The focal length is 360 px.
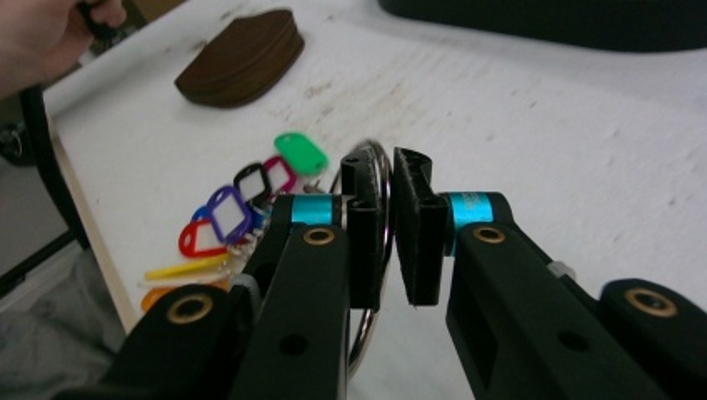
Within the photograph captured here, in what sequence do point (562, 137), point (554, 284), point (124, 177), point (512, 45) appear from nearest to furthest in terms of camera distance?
point (554, 284) → point (562, 137) → point (512, 45) → point (124, 177)

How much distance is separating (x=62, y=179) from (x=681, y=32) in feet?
1.56

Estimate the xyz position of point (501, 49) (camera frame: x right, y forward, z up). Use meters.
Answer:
(0.096, 0.235, 0.098)

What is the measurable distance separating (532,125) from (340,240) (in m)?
0.15

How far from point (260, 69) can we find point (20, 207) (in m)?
1.88

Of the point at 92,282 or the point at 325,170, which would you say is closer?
the point at 325,170

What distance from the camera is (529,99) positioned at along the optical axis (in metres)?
0.20

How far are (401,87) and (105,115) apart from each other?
29.8 cm

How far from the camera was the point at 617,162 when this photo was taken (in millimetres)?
160

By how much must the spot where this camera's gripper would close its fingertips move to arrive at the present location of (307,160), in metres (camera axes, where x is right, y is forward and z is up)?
(-0.036, 0.102, 0.029)

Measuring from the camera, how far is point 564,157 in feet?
0.56

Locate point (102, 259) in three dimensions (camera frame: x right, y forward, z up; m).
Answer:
(-0.155, 0.222, -0.037)

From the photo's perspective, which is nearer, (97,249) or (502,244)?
(502,244)

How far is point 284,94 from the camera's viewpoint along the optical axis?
0.28m

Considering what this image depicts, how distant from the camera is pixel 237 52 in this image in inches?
11.24

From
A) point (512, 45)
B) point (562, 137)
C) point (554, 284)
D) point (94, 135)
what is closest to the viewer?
point (554, 284)

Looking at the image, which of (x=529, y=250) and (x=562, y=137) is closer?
(x=529, y=250)

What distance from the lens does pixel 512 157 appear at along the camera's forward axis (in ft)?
0.59

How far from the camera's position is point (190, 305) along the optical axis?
60 mm

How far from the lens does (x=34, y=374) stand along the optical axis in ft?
0.93

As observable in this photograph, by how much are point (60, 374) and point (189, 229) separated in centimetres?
19.3

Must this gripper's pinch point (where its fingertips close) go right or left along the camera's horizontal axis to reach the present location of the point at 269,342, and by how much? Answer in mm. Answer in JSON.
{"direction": "left", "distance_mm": 21}

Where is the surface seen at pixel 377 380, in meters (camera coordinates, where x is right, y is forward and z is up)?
(0.009, 0.134, -0.067)

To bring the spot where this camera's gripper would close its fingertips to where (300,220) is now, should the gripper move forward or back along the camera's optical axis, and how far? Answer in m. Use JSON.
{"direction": "back", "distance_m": 0.021}

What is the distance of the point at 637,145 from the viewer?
0.533 feet

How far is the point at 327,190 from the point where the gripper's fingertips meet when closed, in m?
0.09

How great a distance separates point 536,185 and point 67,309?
0.40m
